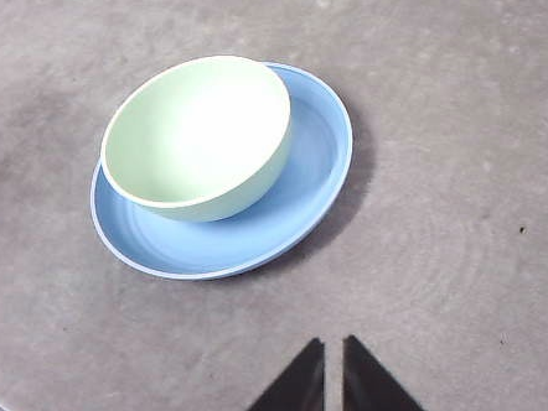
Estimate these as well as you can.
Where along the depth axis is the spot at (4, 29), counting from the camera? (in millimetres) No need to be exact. From the lens, the spot at (4, 29) is about 654 mm away.
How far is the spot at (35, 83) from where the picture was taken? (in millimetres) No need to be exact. The estimated depth of the spot at (35, 83) from the camera is 579 mm.
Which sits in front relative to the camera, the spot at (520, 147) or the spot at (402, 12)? For the spot at (520, 147) versus the spot at (402, 12), closer to the camera is the spot at (520, 147).
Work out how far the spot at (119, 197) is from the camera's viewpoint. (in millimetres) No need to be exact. The camera sees the spot at (119, 197) at a depth of 435 mm.
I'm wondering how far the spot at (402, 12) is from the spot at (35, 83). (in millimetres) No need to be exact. Measured point to point, the spot at (35, 83) and the spot at (402, 12) are 359 mm apart.
